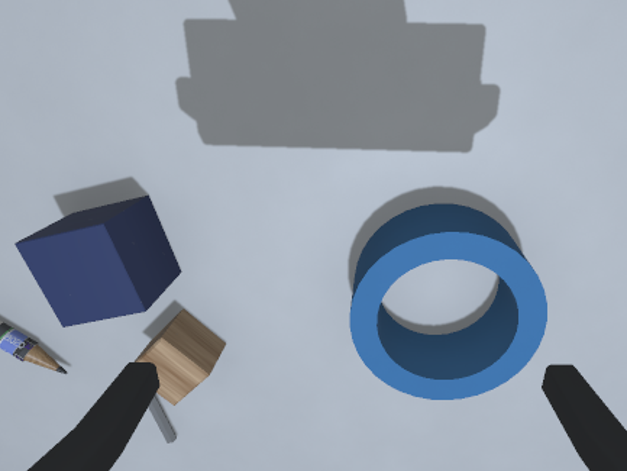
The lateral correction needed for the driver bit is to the left.
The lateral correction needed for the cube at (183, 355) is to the left.
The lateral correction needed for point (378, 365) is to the right.
